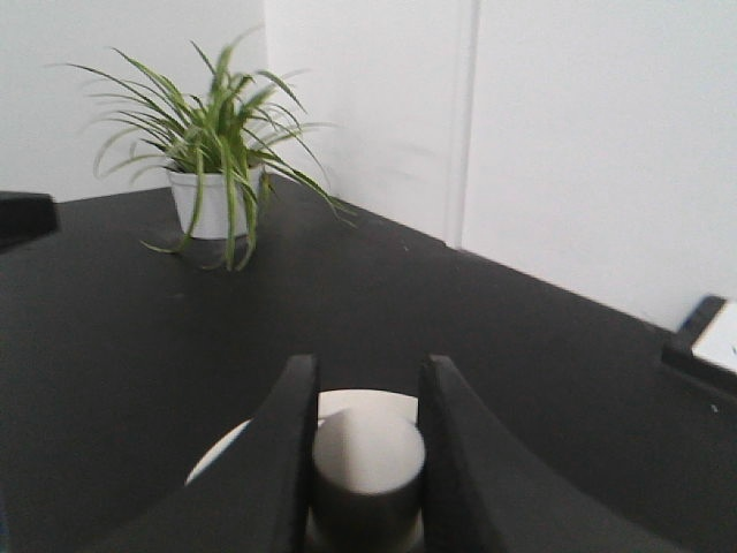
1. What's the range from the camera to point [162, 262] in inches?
about 37.8 in
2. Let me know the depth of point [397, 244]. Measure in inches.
about 41.6 in
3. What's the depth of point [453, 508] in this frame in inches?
about 3.4 in
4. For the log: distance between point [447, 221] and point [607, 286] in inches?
about 13.0 in
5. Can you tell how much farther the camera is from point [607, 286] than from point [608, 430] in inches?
about 9.9 in
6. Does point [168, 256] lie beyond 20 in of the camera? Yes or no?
yes
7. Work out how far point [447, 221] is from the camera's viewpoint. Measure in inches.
about 41.5 in
